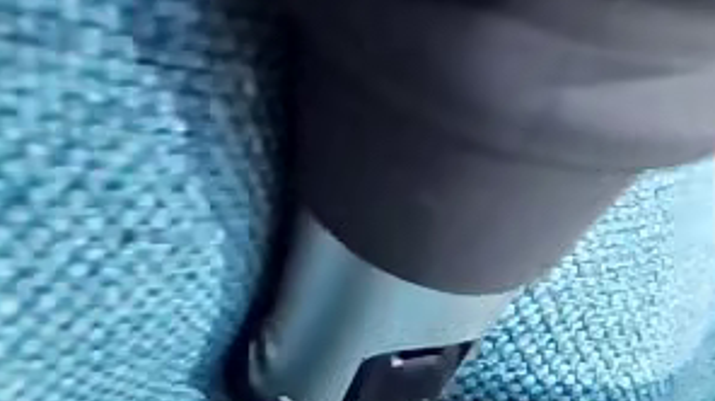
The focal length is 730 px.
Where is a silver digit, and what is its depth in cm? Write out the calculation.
Position in the image: (346, 346)
Endpoints: (272, 307), (454, 371)
Apparent size = √((454 - 272)² + (371 - 307)²) = 193 px
Physical size ≈ 2.2 cm
Depth = focal length · physical size / apparent size = 730 · 2.2 / 193 = 8.3 cm
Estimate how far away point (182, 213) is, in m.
0.079
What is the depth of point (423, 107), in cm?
7.3
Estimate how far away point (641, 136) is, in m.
0.077
